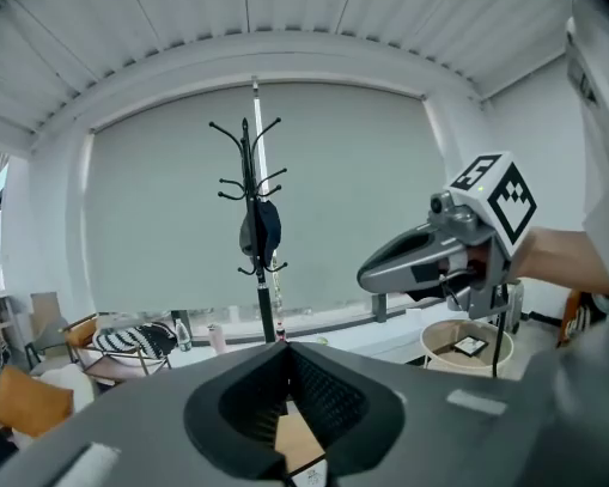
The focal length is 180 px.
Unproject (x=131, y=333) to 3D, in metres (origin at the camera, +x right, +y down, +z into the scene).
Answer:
(-0.988, 0.501, 0.695)

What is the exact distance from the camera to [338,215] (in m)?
1.354

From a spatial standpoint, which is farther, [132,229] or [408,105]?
[408,105]

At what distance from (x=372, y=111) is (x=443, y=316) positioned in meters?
1.961

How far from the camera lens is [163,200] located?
114.8 centimetres

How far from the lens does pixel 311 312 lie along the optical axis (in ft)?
4.800

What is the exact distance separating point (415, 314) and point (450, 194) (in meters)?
1.588

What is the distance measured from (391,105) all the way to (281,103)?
1082 mm

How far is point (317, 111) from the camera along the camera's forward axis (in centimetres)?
135.6

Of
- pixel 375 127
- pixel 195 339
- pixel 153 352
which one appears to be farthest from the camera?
pixel 375 127

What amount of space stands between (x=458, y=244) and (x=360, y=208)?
51.98 inches

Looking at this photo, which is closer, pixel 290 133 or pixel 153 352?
pixel 153 352

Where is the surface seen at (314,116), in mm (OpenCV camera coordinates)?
(91, -1057, 1350)

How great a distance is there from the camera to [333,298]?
132.8 cm

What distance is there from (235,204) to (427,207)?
1656mm

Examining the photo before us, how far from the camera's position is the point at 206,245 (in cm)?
119.4

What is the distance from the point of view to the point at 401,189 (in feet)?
4.785

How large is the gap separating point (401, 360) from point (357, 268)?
868 millimetres

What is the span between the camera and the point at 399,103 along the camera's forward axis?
4.949 ft

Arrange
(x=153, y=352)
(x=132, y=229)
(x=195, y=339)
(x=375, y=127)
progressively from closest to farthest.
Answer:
(x=153, y=352) < (x=132, y=229) < (x=195, y=339) < (x=375, y=127)

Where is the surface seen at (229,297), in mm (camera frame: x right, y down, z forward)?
(-547, 390, 1208)

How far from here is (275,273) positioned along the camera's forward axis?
1.268 m
